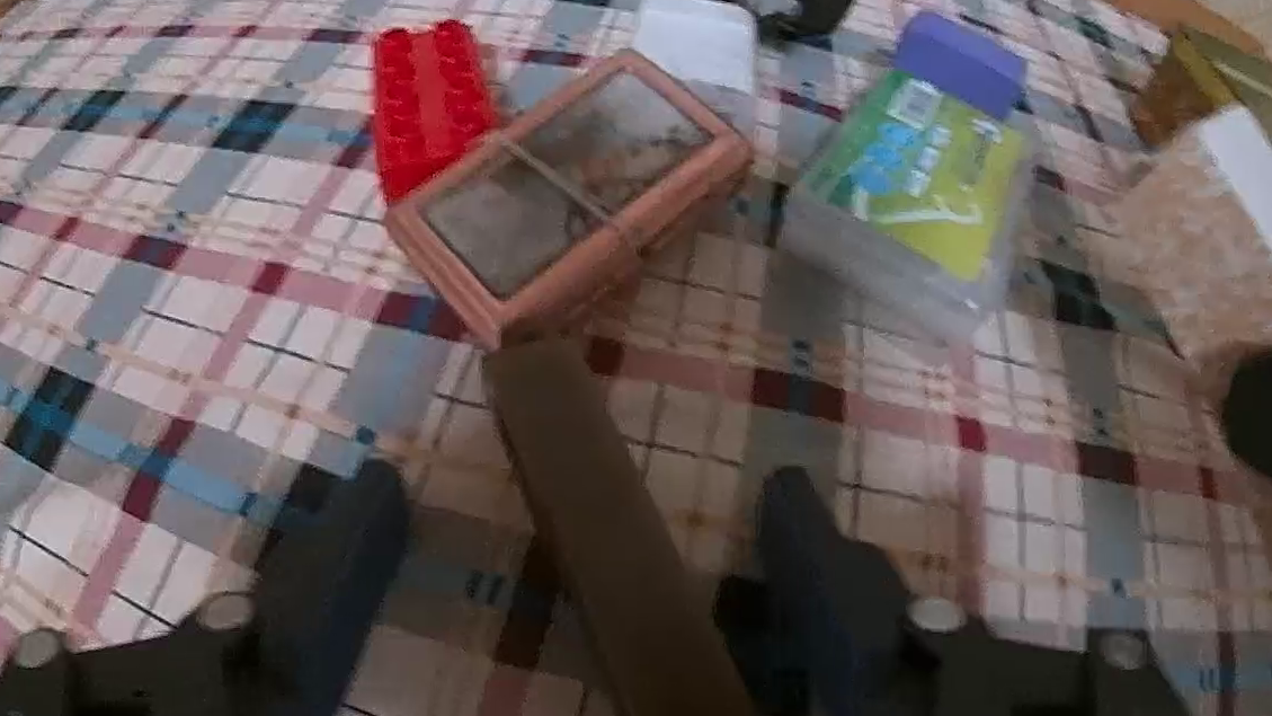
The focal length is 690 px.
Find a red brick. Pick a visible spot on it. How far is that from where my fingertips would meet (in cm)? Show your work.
Where the fingertips would meet: pixel (579, 483), depth ≈ 13.1 cm
Red brick: pixel (430, 105), depth ≈ 16.8 cm
Ahead = object depth − fingertip depth = 16.8 − 13.1 = 3.7 cm
Right of the fingertips ≈ -3.8 cm
Down from the fingertips ≈ -8.5 cm
Total distance = √(ahead² + right² + down²) = √(3.7² + (-3.8)² + (-8.5)²) = 10.0 cm
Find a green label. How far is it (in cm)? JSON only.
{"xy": [912, 199], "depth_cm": 14.1}
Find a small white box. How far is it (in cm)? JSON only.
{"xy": [697, 47], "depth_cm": 18.1}
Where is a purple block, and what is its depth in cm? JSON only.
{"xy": [957, 73], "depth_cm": 16.8}
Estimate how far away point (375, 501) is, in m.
0.10
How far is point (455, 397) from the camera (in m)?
0.14
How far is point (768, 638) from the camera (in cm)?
10.8
